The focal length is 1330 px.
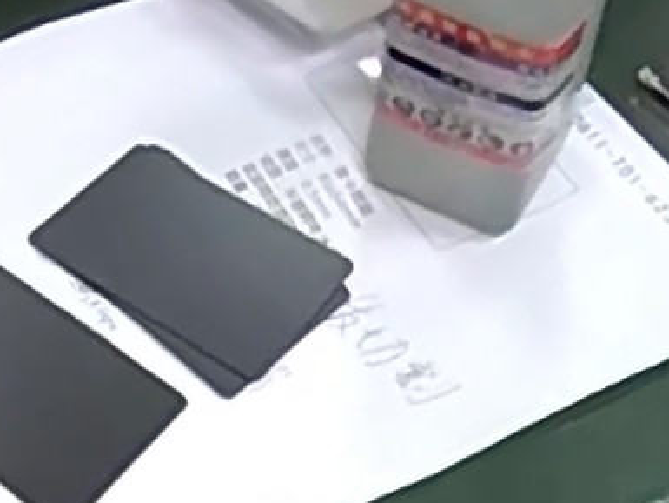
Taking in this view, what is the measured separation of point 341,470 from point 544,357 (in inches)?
2.86

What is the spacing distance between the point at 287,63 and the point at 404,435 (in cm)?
14.9

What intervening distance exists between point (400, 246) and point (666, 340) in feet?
0.273

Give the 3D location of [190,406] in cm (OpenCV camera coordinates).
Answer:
(-4.1, 4.4, 37.9)

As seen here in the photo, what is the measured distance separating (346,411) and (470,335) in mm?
47

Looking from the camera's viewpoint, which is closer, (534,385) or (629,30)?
(534,385)

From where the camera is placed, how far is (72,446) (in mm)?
368

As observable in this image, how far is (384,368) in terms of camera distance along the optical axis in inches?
15.50

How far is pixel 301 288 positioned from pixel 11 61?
0.136 m

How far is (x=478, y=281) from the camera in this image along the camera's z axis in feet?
1.366

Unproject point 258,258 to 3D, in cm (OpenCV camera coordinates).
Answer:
(-2.4, 0.2, 41.0)

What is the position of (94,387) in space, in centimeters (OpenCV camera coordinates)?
(-6.9, 3.9, 37.9)

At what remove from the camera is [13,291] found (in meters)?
0.400

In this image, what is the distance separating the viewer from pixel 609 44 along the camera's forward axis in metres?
0.468

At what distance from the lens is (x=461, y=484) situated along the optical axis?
37.0cm

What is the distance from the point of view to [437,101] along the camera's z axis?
1.286 ft

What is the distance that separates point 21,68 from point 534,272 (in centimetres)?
18.4

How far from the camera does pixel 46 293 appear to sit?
400 mm

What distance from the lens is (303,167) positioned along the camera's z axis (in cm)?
43.7
